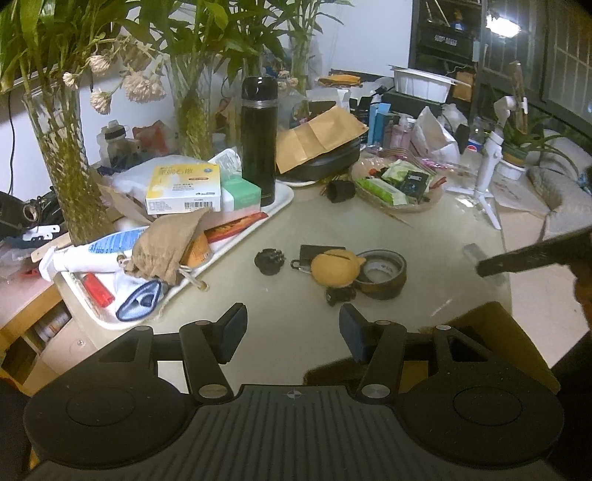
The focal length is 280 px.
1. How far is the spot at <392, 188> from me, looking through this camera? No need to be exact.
21in
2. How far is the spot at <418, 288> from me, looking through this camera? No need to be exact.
15in
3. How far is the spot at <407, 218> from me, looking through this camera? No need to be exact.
20in
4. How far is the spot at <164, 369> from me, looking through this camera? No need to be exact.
10in
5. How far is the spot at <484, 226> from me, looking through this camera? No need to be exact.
20in
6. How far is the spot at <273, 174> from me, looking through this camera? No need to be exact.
20in
